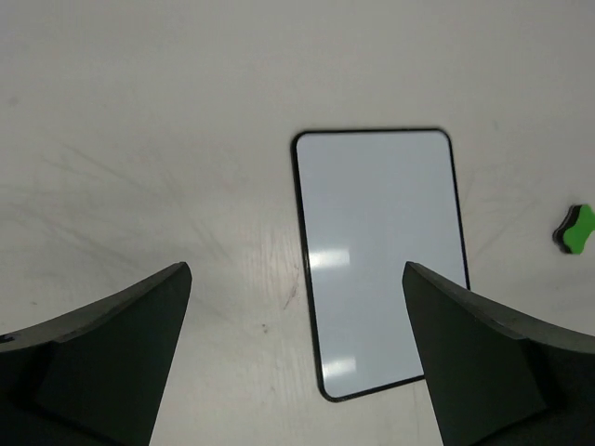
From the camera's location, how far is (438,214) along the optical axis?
44.1cm

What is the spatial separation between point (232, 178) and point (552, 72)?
47.9 cm

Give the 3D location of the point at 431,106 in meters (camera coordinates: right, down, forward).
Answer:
(0.165, -0.152, 0.451)

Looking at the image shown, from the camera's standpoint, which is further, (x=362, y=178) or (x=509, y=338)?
(x=362, y=178)

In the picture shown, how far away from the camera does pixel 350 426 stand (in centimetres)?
39.6

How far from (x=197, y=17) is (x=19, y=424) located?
412 millimetres

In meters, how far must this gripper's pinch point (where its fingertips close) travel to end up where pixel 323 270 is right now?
0.251

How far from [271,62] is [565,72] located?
0.432m

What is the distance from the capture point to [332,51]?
420 millimetres

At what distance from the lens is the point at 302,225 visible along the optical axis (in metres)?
0.396

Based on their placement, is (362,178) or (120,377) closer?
(120,377)

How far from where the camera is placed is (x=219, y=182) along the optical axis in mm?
374

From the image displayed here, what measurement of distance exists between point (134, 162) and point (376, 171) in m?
0.260

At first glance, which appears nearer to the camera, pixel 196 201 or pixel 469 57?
pixel 196 201

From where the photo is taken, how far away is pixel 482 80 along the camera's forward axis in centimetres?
47.6

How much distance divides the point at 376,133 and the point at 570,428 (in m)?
0.395

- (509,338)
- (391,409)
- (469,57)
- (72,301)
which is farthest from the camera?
(469,57)

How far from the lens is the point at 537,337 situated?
2.96 inches

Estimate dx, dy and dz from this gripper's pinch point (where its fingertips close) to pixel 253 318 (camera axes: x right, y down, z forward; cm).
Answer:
(-4.6, 7.5, 22.5)

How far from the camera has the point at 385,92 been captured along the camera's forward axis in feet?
1.426

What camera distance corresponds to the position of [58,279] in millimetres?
328

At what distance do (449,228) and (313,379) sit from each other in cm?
24.0

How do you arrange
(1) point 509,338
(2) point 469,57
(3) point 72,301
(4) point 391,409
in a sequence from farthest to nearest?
(2) point 469,57, (4) point 391,409, (3) point 72,301, (1) point 509,338

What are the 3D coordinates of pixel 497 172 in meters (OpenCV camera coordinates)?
(0.258, -0.073, 0.470)

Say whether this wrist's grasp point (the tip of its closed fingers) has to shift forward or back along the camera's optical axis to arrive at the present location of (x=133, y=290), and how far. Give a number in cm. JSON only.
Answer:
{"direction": "back", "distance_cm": 4.0}

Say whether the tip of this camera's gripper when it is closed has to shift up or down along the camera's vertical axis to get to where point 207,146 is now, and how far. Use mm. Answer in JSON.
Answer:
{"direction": "up", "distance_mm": 102}

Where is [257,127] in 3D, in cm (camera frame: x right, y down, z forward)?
(-4.4, -10.8, 38.8)
